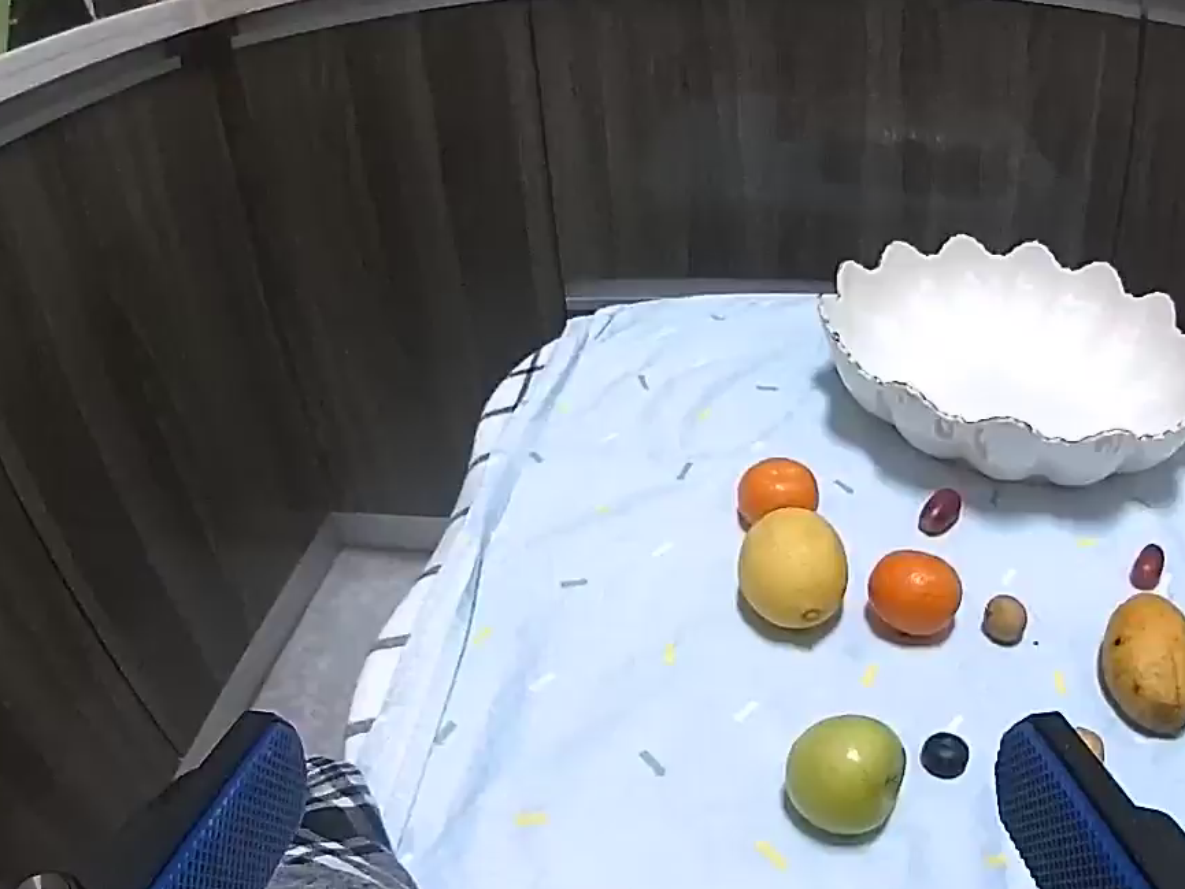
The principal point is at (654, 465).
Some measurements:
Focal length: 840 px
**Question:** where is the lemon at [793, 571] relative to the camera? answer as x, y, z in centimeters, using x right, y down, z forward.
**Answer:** (6.7, 4.3, 38.7)

